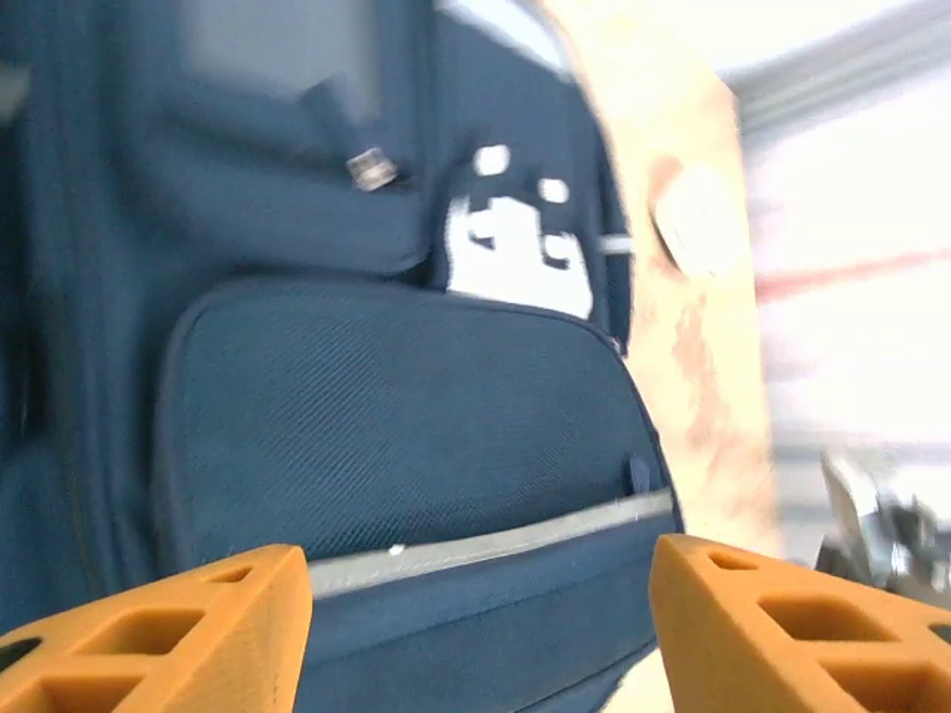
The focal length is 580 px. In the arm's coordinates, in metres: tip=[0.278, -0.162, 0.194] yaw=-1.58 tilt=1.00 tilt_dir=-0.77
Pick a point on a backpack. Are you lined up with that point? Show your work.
Backpack: pixel (315, 266)
Spot straight below the gripper: (214, 528)
Error right in the image ≈ 0.033 m
Error up in the image ≈ 0.089 m
Image right, in the arm's axes = (cos(yaw), sin(yaw)) = (cos(-1.58), sin(-1.58)) = (-0.009, -1.000)
Image up, in the arm's axes = (-sin(yaw), cos(yaw)) = (1.000, -0.009)
Move = error right × image right + error up × image up = 0.033 × (-0.009, -1.000) + 0.089 × (1.000, -0.009) = (0.089, -0.034) m
Goal = tip + move = (0.278, -0.162) + (0.089, -0.034) = (0.367, -0.196) m
Length of the move = √(0.089² + (-0.034)²) = 0.095 m
Lined up (within 0.02 m)? 0.095 ≥ 0.02, so no
